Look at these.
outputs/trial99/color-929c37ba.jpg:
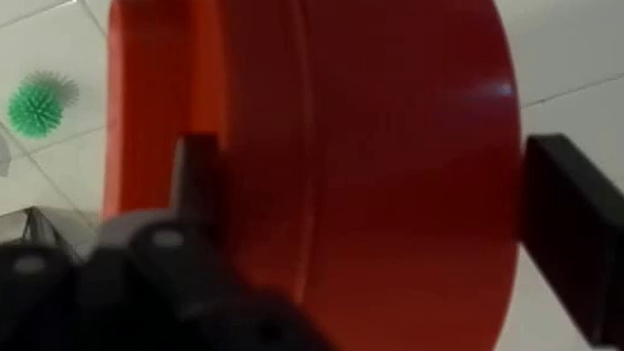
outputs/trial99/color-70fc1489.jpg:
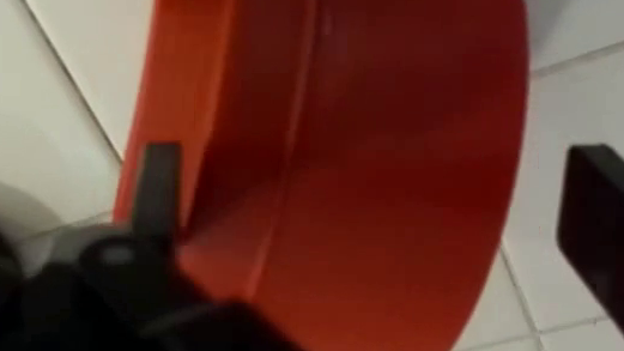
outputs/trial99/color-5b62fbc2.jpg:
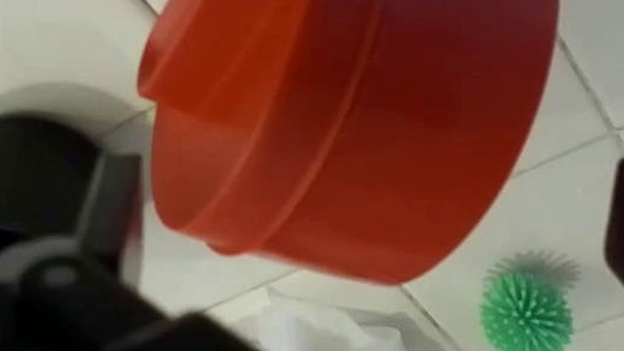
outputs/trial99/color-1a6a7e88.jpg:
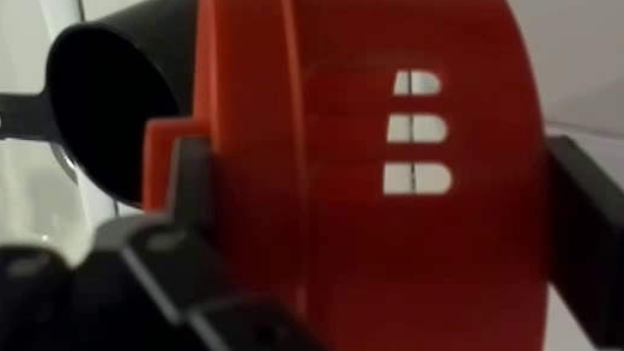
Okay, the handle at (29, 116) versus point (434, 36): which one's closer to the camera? point (434, 36)
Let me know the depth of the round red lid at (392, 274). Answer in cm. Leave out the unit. 15.9
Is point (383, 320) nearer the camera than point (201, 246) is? No.
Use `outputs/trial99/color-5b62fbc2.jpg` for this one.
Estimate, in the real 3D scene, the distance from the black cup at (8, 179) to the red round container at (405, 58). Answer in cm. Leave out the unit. 18.0
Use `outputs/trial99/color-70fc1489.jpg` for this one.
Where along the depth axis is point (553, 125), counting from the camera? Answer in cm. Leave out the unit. 30.1
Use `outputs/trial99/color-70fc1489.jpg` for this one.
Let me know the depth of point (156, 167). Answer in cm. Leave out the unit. 14.6
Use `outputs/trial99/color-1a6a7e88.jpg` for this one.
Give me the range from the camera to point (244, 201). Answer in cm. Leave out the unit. 15.4
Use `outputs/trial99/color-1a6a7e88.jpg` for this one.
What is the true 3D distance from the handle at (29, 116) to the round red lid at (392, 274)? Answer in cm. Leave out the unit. 24.7
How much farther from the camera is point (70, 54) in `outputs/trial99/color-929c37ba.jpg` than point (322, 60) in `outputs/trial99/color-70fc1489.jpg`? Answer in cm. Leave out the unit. 41.8
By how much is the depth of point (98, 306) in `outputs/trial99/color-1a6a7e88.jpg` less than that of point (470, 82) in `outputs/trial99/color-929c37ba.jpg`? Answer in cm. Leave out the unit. 4.8
